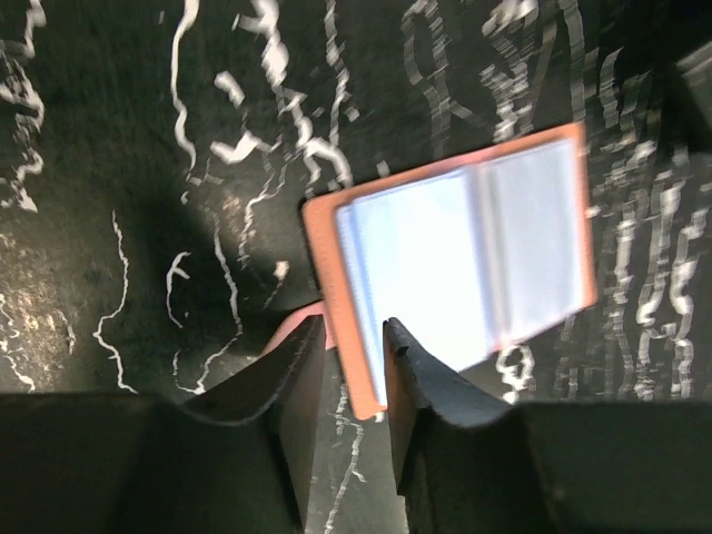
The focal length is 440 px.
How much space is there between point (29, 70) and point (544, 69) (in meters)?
0.21

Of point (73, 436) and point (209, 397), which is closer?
point (73, 436)

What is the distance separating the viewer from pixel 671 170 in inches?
11.08

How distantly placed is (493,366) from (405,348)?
0.14 meters

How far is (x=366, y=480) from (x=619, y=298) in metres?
0.20

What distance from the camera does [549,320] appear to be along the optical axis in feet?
0.77

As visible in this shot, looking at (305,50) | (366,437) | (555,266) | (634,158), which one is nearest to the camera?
(305,50)

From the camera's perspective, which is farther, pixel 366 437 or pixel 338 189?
pixel 366 437

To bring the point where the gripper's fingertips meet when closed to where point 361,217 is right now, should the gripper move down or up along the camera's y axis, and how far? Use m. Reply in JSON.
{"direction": "up", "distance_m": 0.041}

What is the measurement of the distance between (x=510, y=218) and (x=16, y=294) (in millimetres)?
199

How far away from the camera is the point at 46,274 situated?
13.6 cm

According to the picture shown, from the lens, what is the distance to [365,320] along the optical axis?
0.19m

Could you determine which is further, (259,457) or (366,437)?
(366,437)

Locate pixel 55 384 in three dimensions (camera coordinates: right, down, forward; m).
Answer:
(-0.101, 0.038, 0.143)

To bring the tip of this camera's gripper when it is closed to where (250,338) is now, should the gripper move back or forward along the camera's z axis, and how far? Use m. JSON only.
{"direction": "forward", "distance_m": 0.022}

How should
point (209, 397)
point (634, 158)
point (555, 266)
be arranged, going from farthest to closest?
point (634, 158) > point (555, 266) > point (209, 397)

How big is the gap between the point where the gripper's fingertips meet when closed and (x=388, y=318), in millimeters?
42

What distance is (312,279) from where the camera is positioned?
0.18m

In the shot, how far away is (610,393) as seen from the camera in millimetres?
299

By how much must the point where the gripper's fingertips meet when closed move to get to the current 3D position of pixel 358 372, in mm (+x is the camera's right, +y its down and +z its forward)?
(2, 26, 45)

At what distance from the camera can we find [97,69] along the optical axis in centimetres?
13.2

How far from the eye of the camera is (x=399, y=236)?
18.4 cm

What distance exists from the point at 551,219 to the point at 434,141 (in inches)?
3.07

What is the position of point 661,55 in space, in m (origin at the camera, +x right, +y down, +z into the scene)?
(0.179, -0.128, 0.253)

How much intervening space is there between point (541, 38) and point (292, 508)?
0.748 ft

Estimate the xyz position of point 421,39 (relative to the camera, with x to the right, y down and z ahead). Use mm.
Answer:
(27, -97, 181)

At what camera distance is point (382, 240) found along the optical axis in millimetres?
180
